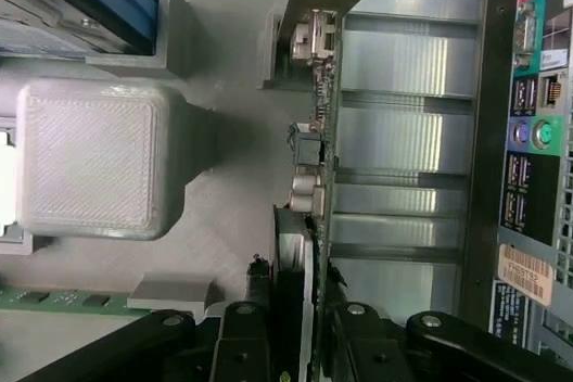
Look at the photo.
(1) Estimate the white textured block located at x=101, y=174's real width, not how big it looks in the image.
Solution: ~2.8 centimeters
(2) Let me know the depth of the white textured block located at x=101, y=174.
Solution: ~7.3 centimeters
